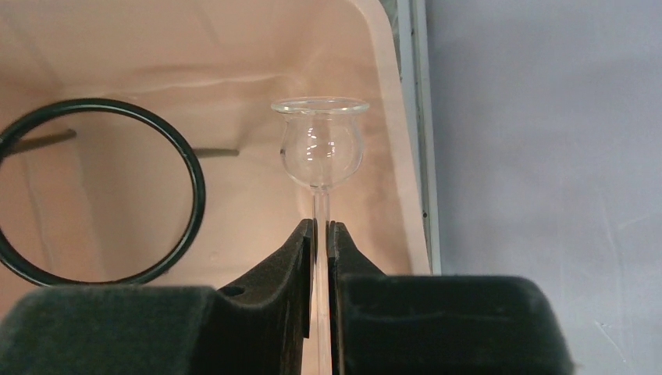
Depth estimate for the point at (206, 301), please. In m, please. 0.033 meters
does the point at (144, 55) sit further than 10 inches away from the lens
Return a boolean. false
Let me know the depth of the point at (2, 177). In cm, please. 18.1 centimeters
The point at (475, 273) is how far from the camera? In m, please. 0.338 meters
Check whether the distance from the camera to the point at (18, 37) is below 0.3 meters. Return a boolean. true
